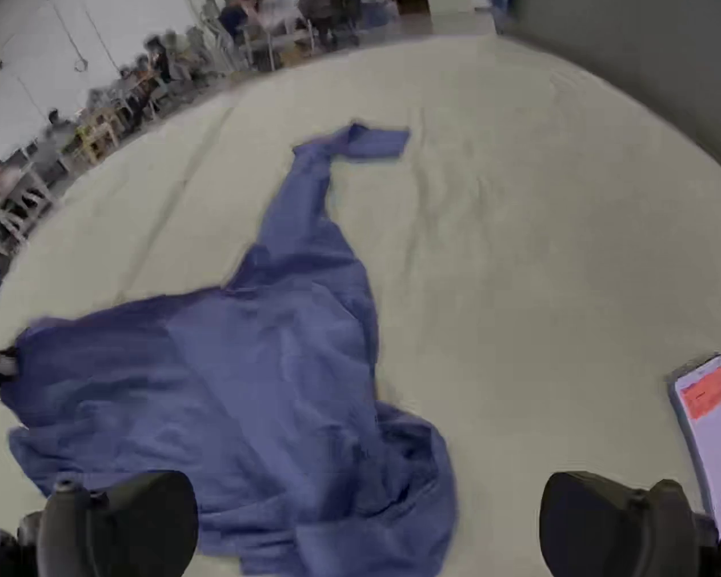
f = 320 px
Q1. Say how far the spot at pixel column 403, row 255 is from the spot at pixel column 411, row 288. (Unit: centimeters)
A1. ~3.9 centimeters

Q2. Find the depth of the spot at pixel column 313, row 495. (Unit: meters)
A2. ~0.152 meters

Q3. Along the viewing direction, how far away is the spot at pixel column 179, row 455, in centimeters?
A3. ~20.2 centimeters

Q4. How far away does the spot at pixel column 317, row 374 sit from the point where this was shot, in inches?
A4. ~8.3 inches

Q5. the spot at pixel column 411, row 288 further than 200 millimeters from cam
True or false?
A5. true

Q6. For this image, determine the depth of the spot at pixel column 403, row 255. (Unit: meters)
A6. ~0.285 meters

